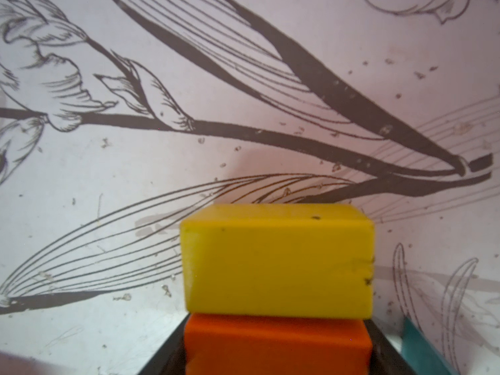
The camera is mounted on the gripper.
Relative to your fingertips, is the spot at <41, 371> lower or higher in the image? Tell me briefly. The spot at <41, 371> is lower in the image.
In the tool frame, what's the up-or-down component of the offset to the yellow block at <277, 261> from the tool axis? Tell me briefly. 0.039m up.
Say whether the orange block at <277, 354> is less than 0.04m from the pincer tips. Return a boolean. True
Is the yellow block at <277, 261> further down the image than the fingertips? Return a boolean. False.
